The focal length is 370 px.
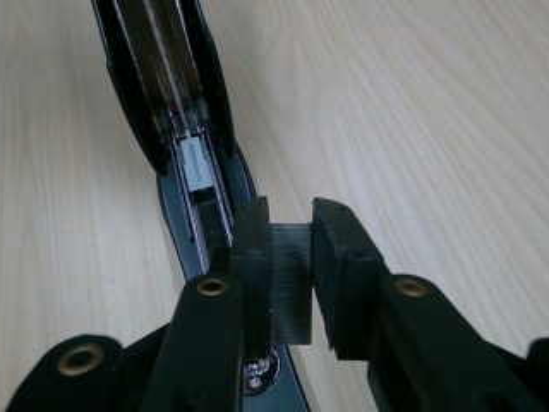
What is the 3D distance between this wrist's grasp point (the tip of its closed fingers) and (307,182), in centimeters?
11.4

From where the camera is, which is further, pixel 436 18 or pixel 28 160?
pixel 436 18

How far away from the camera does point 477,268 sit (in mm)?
205

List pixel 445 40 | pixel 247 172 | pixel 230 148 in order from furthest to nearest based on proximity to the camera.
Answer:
pixel 445 40 → pixel 247 172 → pixel 230 148

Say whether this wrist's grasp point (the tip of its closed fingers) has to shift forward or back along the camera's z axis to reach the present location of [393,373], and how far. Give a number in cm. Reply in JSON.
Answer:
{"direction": "back", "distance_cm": 4.8}

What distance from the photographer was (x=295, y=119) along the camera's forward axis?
0.783 ft

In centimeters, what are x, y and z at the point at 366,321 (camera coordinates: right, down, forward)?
(1.8, 2.3, 7.5)

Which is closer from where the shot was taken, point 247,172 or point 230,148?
point 230,148

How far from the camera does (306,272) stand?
9.4cm

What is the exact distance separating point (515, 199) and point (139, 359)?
22.9cm

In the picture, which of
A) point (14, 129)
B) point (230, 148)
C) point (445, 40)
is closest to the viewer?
point (230, 148)

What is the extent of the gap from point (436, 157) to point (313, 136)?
76mm

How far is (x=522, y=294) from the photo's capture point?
20.1cm

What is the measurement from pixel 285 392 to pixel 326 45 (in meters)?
0.219

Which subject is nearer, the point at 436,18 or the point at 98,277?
the point at 98,277

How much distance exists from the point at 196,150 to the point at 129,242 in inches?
2.74

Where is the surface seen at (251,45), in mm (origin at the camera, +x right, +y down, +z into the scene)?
(-16, -113, 261)

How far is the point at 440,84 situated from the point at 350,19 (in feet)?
0.261

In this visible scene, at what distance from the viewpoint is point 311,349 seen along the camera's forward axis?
190 millimetres

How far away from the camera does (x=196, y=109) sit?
18.6cm

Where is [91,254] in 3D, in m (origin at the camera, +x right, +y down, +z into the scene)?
(-0.103, 0.028, 0.205)

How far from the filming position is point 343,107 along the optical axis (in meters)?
0.242

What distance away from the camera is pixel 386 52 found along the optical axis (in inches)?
10.20

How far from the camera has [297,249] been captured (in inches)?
3.71

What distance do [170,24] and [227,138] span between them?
0.186 ft

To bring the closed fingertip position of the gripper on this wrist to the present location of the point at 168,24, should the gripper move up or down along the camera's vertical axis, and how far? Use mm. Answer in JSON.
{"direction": "up", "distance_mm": 83}

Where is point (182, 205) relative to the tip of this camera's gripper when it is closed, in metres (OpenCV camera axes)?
(-0.051, -0.009, 0.075)
